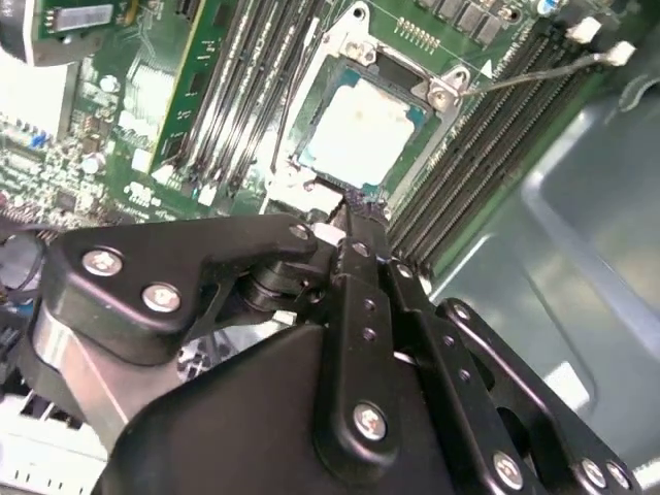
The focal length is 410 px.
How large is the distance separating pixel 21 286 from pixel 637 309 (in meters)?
0.323

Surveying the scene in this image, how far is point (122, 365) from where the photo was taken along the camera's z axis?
66 millimetres

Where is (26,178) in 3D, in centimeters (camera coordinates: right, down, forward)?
(-16.9, -3.7, 22.7)

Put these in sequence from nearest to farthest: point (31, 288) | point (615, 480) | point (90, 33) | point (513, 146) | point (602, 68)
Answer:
1. point (615, 480)
2. point (90, 33)
3. point (602, 68)
4. point (513, 146)
5. point (31, 288)

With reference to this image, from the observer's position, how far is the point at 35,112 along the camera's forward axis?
199 millimetres

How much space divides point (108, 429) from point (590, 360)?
0.510 ft

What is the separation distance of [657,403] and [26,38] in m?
0.222

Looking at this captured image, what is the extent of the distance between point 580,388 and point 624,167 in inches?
3.74

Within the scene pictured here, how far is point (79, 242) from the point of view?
7.0 centimetres

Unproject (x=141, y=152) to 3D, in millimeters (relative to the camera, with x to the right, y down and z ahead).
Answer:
(-100, -50, 218)

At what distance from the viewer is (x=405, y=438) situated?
7.1 centimetres

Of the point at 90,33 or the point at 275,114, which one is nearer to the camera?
the point at 90,33

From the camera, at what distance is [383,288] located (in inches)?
4.82

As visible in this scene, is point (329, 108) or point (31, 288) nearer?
point (329, 108)

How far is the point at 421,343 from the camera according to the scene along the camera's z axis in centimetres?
9.3

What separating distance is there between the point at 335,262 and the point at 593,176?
5.66 inches

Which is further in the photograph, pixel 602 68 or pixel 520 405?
pixel 602 68

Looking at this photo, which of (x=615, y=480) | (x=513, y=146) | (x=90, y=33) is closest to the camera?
(x=615, y=480)

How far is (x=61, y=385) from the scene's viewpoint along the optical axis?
7.3 centimetres

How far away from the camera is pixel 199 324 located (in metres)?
0.093

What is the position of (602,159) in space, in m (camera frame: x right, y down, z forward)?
(0.125, -0.039, 0.185)

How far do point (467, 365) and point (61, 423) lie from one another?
0.793 ft

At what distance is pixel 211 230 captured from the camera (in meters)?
0.094
